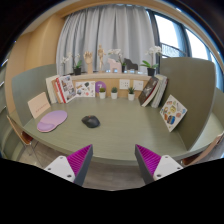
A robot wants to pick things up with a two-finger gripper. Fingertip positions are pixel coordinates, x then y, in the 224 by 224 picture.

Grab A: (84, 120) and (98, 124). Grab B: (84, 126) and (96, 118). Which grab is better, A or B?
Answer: B

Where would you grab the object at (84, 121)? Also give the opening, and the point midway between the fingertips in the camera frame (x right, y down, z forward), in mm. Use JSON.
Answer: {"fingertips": [[87, 128], [99, 119]], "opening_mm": 89, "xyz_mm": [-97, 63, 448]}

